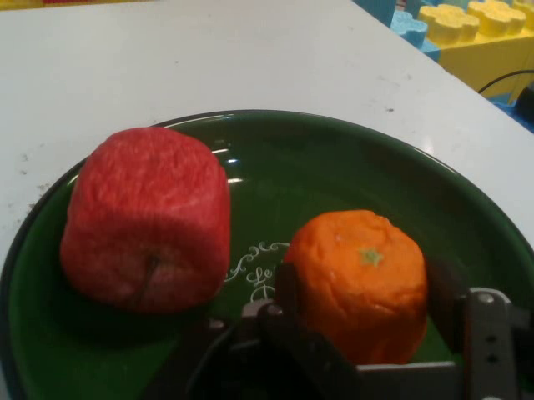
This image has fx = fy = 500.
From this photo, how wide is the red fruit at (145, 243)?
6.0 cm, roughly.
